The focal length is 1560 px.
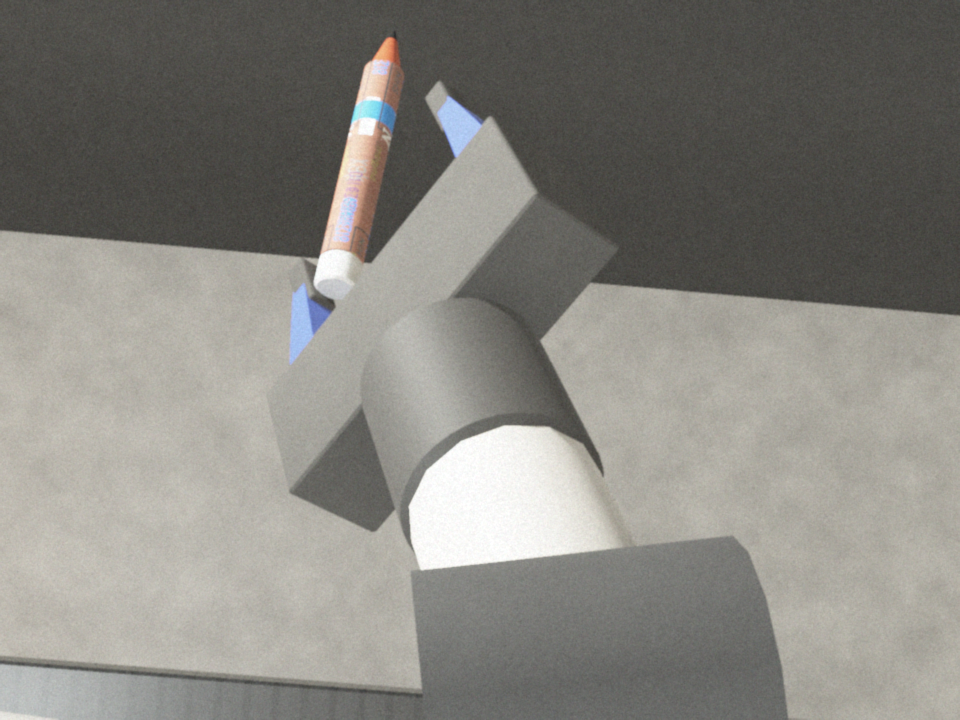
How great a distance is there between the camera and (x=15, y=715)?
0.828 metres

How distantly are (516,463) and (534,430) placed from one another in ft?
0.051

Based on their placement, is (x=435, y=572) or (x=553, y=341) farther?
(x=553, y=341)

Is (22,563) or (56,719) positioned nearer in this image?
(56,719)

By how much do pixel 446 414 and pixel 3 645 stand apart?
1.282 m

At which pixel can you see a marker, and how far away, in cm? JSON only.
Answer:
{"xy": [361, 174], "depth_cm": 54.2}

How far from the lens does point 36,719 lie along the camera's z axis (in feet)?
2.706

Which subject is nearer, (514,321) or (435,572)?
(435,572)

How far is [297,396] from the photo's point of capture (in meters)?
0.475

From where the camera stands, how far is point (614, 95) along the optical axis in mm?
942

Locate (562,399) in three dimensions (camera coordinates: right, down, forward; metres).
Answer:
(0.021, 0.010, 0.400)

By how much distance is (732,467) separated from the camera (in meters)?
1.602

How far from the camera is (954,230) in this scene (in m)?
1.232

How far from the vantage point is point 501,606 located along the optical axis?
1.043ft

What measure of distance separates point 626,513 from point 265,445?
0.374 metres

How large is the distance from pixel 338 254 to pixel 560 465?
0.180 meters

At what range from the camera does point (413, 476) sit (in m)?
0.384

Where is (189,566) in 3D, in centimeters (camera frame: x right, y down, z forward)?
(-29.2, 20.7, 156.7)
